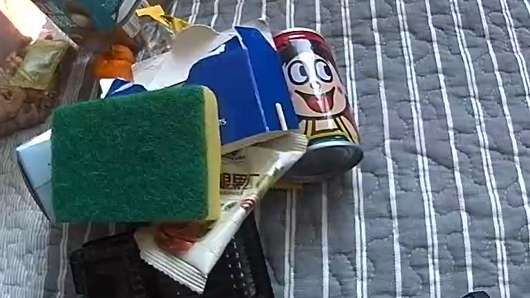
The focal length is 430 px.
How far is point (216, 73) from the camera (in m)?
0.213
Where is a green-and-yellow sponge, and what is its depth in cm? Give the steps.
Pixel: (129, 159)
Edge pixels: (133, 94), (137, 222)
Size in the image = √((137 − 133)² + (222 − 94)²) = 128 px
Actual size ≈ 5.8 cm
Depth = focal length × actual size ÷ size in the image = 430 × 5.8 ÷ 128 = 19.5 cm
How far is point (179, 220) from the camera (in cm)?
17.8
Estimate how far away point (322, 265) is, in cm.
24.9
